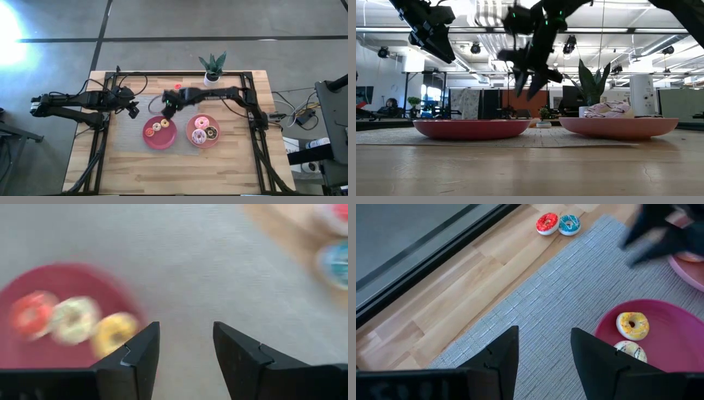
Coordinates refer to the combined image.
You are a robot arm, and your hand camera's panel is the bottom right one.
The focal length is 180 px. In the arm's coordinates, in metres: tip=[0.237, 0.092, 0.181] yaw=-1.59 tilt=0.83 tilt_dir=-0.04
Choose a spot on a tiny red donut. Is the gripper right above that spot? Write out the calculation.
Tiny red donut: at (546, 224)
Going straight down, the gripper lands at: (536, 370)
Offset right in the picture ≈ 0.024 m
Offset up in the picture ≈ 0.280 m
Picture right, in the arm's axes = (cos(yaw), sin(yaw)) = (cos(-1.59), sin(-1.59)) = (-0.019, -1.000)
Picture up, in the arm's axes = (-sin(yaw), cos(yaw)) = (1.000, -0.019)
Move = offset right * picture right + offset up * picture up = 0.024 * (-0.019, -1.000) + 0.280 * (1.000, -0.019) = (0.280, -0.029) m
Target = tip + move = (0.237, 0.092) + (0.280, -0.029) = (0.517, 0.063) m
Length of the move = sqrt(0.280^2 + (-0.029)^2) = 0.281 m
Lined up (within 0.02 m)? 0.281 >= 0.02, so no
